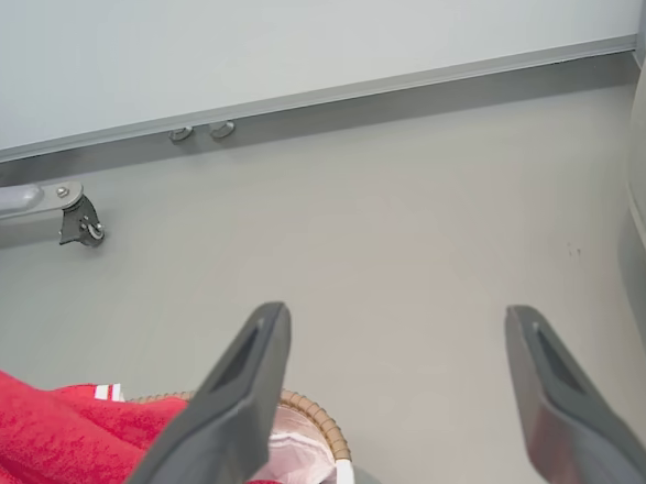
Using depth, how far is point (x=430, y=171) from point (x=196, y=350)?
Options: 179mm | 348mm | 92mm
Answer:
348mm
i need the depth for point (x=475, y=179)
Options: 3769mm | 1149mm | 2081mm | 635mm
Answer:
635mm
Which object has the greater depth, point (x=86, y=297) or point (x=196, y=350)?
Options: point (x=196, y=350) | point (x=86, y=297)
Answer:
point (x=86, y=297)
